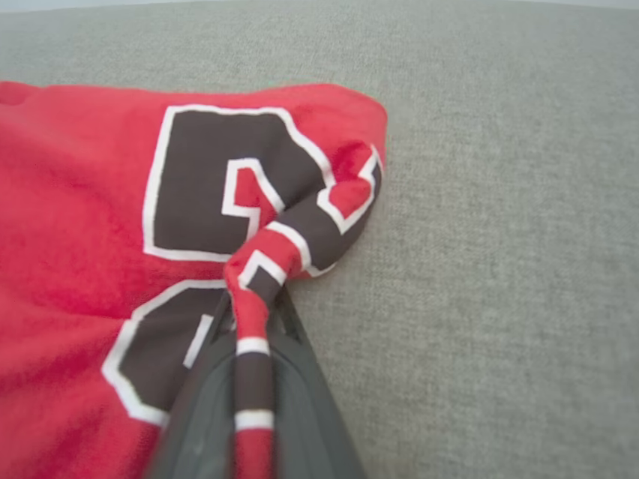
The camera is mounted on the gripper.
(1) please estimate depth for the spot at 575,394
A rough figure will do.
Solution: Approx. 89 mm
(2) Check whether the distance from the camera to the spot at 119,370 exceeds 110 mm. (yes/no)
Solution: No
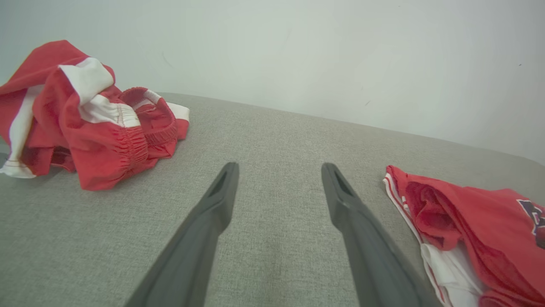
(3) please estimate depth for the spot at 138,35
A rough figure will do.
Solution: Approx. 512 mm
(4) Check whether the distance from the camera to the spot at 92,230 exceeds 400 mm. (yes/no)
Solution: No
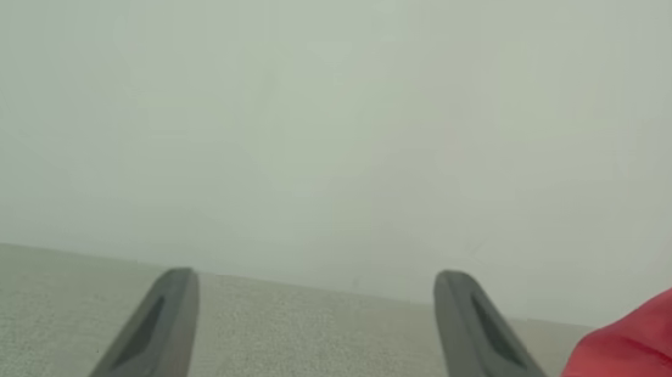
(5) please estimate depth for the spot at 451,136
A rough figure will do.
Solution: Approx. 636 mm
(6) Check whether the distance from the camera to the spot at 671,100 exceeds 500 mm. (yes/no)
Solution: Yes
